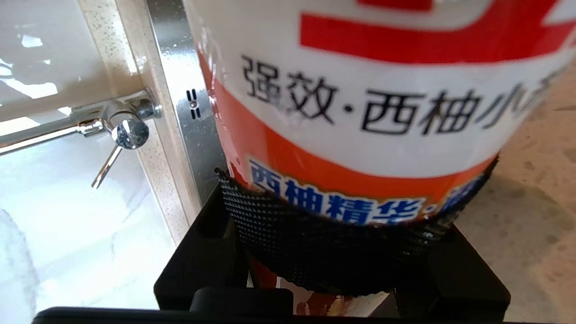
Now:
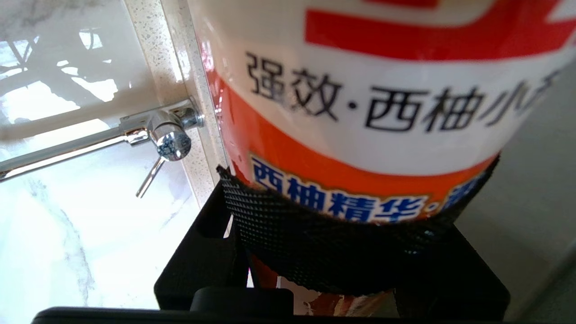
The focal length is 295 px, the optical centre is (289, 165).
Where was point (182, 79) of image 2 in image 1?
[137, 71]
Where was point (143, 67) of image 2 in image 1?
[95, 58]
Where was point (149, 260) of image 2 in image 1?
[105, 262]
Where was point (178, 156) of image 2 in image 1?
[136, 145]
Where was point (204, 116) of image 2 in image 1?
[162, 107]
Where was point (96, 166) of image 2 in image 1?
[45, 161]
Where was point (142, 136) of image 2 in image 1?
[97, 126]
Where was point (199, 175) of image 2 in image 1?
[157, 169]
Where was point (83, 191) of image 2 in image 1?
[29, 189]
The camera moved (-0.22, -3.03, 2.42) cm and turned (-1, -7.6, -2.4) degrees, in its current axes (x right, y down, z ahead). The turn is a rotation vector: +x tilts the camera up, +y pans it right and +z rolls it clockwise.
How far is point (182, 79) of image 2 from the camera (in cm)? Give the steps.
Same point in image 1: (137, 71)
Lens distortion: small
Without the rotation = (137, 71) rotated by (1, 7.6, 2.4) degrees = (187, 65)
Disparity in y = 65 - 79 = -14 px
Pixels from centre = 65 - 165 = -100 px
Depth = (focal length · move down - pixels from centre · move ahead) / disparity = (295 · (-3.03) - (-100) · 2.42) / (-14) = (-893.85 - (-242)) / (-14) = -651.85 / (-14) = 46.6 cm
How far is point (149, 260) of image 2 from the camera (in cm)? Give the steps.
Same point in image 1: (105, 262)
Lens distortion: small
Without the rotation = (105, 262) rotated by (1, 7.6, 2.4) degrees = (153, 243)
Disparity in y = 243 - 260 = -17 px
Pixels from centre = 243 - 165 = 78 px
Depth = (focal length · move down - pixels from centre · move ahead) / disparity = (295 · (-3.03) - 78 · 2.42) / (-17) = (-893.85 - 188.76) / (-17) = -1082.61 / (-17) = 63.7 cm
